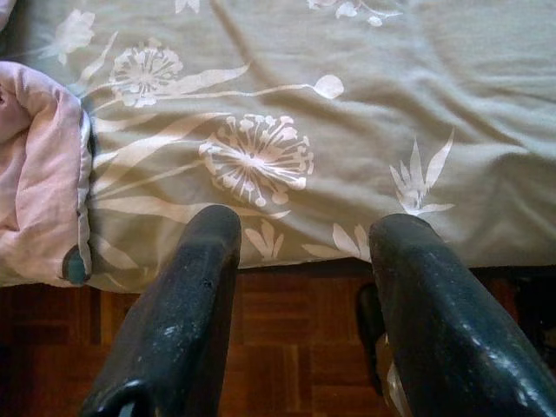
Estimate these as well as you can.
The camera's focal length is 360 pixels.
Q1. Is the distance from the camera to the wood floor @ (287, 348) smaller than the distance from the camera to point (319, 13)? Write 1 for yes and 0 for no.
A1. 0

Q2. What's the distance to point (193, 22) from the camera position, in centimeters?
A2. Depth: 28.5 cm.

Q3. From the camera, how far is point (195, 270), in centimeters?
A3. 6.6 cm, roughly.

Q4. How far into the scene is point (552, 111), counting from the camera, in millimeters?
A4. About 244 mm.

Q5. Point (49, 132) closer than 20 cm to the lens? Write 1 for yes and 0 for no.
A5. 0

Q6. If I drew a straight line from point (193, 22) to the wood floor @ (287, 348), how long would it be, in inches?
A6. Looks like 24.0 in.

